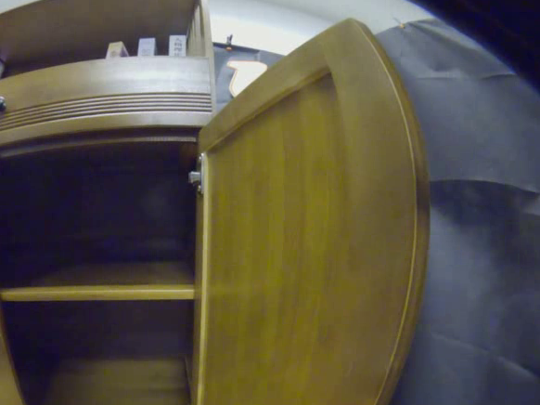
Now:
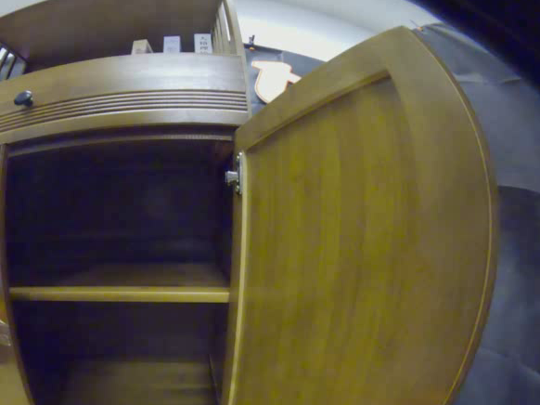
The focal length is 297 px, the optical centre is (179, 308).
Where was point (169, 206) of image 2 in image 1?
[143, 206]
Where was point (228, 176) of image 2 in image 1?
[192, 176]
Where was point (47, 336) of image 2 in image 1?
[33, 336]
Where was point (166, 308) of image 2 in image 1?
[143, 307]
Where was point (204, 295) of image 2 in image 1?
[172, 293]
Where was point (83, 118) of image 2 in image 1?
[55, 122]
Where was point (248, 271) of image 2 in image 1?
[209, 269]
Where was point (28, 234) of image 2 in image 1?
[7, 236]
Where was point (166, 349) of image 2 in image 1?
[144, 347]
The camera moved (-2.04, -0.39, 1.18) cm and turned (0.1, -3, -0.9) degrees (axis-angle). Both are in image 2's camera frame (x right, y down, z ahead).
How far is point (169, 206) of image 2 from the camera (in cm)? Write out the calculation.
In image 1: (143, 206)
Lens distortion: too large to triangulate
Depth: about 60.0 cm
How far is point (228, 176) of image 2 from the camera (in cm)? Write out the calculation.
In image 1: (192, 176)
Lens distortion: too large to triangulate
Depth: about 30.9 cm
